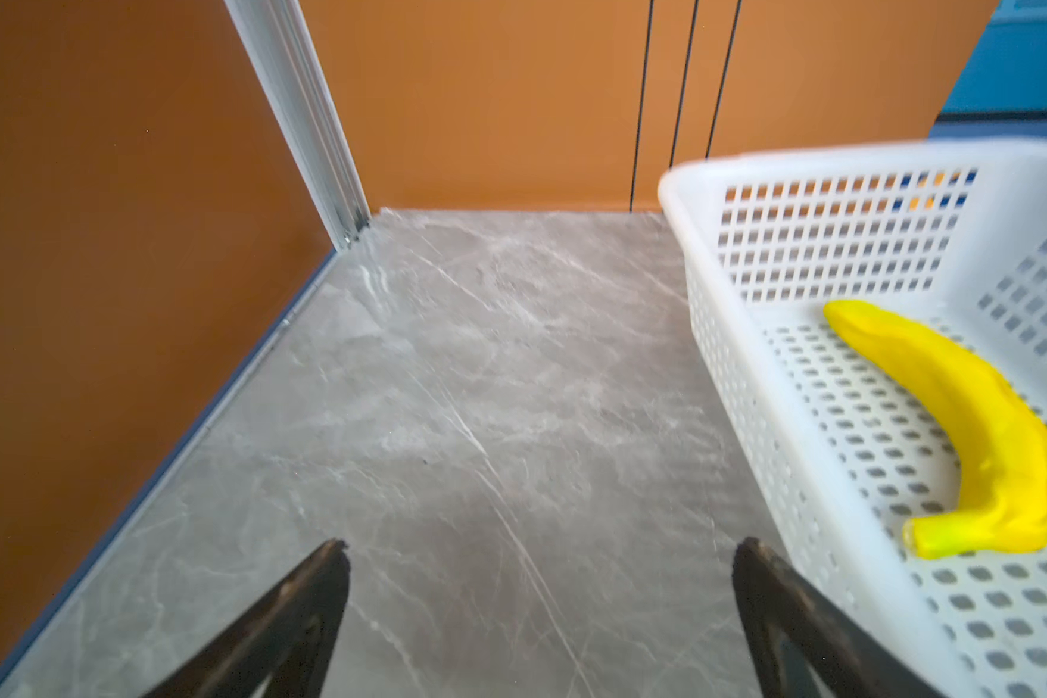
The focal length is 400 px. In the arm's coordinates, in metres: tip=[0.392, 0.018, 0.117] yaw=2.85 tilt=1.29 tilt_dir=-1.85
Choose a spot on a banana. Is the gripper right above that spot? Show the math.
Banana: at (1006, 515)
Where the gripper would land: (549, 670)
Gap right in the image ≈ 0.203 m
Gap up in the image ≈ 0.043 m
Image right, in the arm's axes = (cos(yaw), sin(yaw)) = (cos(2.85), sin(2.85)) = (-0.958, 0.287)
Image up, in the arm's axes = (-sin(yaw), cos(yaw)) = (-0.287, -0.958)
Move = gap right × image right + gap up × image up = 0.203 × (-0.958, 0.287) + 0.043 × (-0.287, -0.958) = (-0.207, 0.017) m
Target = tip + move = (0.392, 0.018) + (-0.207, 0.017) = (0.185, 0.035) m
Length of the move = √((-0.207)² + 0.017²) = 0.208 m
Lined up (within 0.02 m)? 0.208 ≥ 0.02, so no
